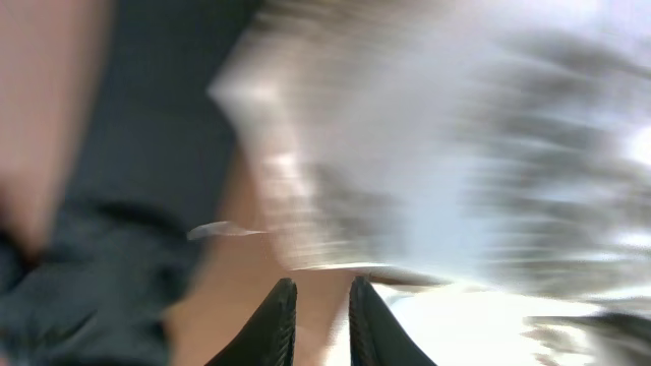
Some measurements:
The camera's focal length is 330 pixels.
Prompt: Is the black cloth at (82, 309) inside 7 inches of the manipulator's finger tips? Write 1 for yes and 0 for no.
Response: 0

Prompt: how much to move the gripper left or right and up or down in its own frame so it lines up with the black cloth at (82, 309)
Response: left by 10.6 inches and down by 8.3 inches

